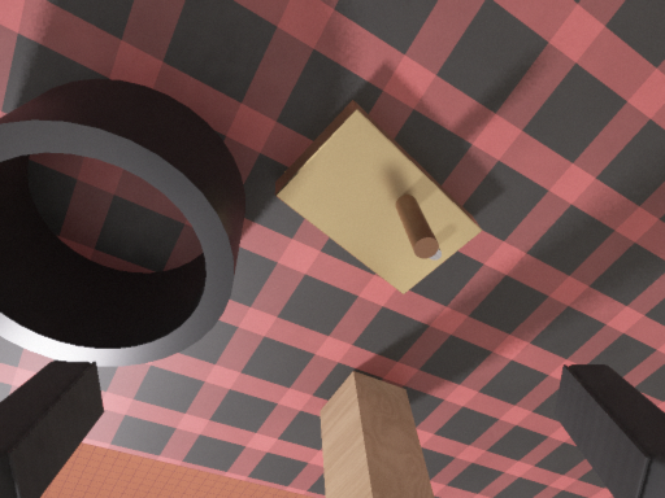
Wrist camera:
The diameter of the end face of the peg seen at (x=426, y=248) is 1 cm.
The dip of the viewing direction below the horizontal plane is 57°.
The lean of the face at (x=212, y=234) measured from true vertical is 90°.
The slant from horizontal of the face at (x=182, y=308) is 90°.
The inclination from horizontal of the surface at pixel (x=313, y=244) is 0°.
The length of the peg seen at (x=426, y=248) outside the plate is 3 cm.
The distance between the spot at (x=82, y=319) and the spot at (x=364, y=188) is 12 cm.
